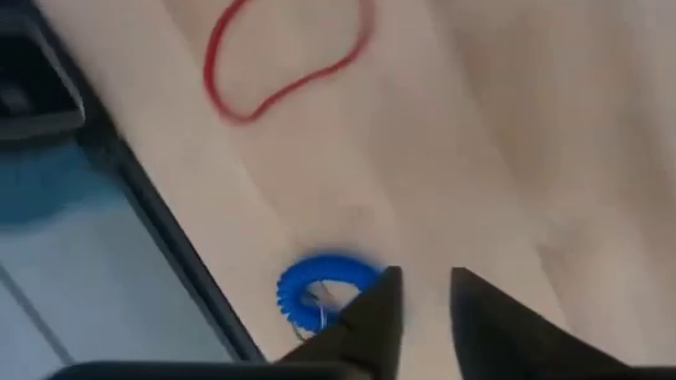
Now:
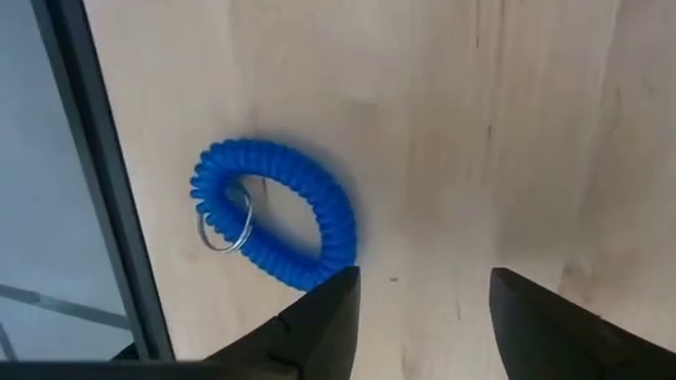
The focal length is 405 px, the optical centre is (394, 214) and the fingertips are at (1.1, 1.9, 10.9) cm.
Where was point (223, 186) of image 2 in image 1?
[298, 298]
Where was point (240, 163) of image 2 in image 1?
[302, 278]
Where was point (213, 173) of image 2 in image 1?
[289, 292]
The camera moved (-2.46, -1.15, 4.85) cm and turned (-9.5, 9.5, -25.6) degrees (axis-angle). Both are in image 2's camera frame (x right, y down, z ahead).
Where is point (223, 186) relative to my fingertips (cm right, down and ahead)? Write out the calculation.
In image 1: (298, 298)
Lens distortion: small
Without the rotation = (298, 298) rotated by (9.5, -9.5, 25.6) degrees = (213, 168)
Parallax in y = 168 − 186 = -18 px
Pixels from centre = 168 − 214 = -46 px
Depth = (focal length × move down − pixels from centre × move ahead) ÷ parallax = (405 × (-1.15) − (-46) × 4.85) ÷ (-18) = (-465.75 − (-223.1)) ÷ (-18) = -242.65 ÷ (-18) = 13.5 cm
Right of the camera = (x − centre x) × depth ÷ focal length = (223 − 394) × 13.5 ÷ 405 = -5.7 cm
Down from the camera = (y − centre y) × depth ÷ focal length = (186 − 214) × 13.5 ÷ 405 = -0.9 cm
From the fingertips = (right, down, depth) − fingertips = (-5.7, -0.9, 13.5) − (1.1, 1.9, 10.9) = (-6.8, -2.8, 2.6) cm
Between the fingers? no
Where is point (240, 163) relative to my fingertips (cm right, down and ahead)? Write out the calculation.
In image 1: (302, 278)
Lens distortion: small
Without the rotation = (302, 278) rotated by (9.5, -9.5, 25.6) degrees = (226, 150)
Parallax in x = 226 − 240 = -14 px
Pixels from centre = 226 − 394 = -168 px
Depth = (focal length × move right − pixels from centre × move ahead) ÷ parallax = (405 × (-2.46) − (-168) × 4.85) ÷ (-14) = (-996.3 − (-814.8)) ÷ (-14) = -181.5 ÷ (-14) = 13.0 cm
Right of the camera = (x − centre x) × depth ÷ focal length = (240 − 394) × 13.0 ÷ 405 = -4.9 cm
Down from the camera = (y − centre y) × depth ÷ focal length = (163 − 214) × 13.0 ÷ 405 = -1.6 cm
From the fingertips = (right, down, depth) − fingertips = (-4.9, -1.6, 13.0) − (1.1, 1.9, 10.9) = (-6.0, -3.5, 2.1) cm
Between the fingers? no
